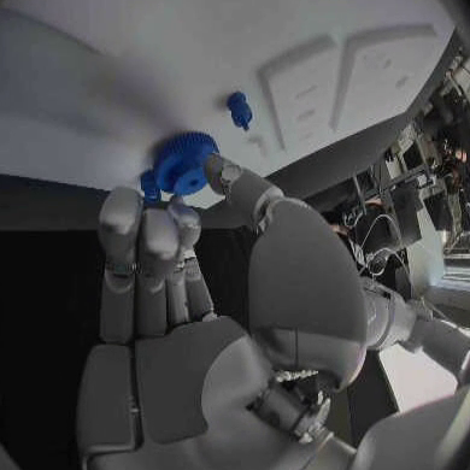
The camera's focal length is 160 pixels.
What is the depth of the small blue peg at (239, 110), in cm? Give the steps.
Real size ~ 2.3 cm
Opposite edges: (233, 93), (247, 131)
Apparent size = sqrt((247 - 233)**2 + (131 - 93)**2) = 40 px
Depth = focal length * real size / apparent size = 160 * 2.3 / 40 = 9.2 cm
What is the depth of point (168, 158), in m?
0.12
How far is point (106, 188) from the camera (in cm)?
14.0
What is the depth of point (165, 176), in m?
0.13
